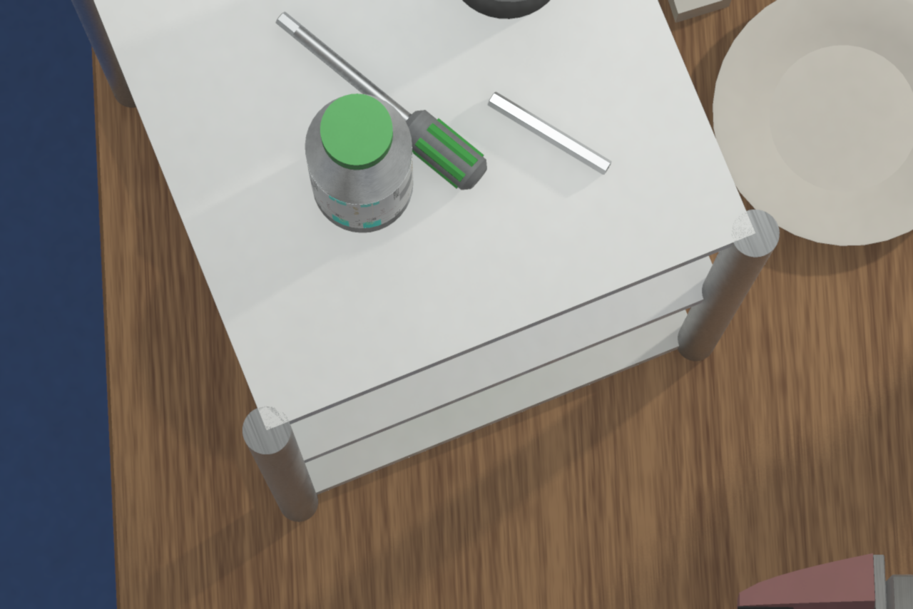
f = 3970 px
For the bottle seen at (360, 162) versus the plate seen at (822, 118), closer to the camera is the bottle.
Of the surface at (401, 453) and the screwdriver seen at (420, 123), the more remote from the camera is the surface at (401, 453).
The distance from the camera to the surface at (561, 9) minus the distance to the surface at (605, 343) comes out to -0.38 metres.
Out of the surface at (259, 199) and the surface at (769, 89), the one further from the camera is the surface at (769, 89).
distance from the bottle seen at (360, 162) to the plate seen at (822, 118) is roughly 0.61 metres
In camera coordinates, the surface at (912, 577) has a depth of 1.98 metres.
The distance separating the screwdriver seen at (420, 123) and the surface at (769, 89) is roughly 0.48 metres.
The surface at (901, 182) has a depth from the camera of 2.19 metres.
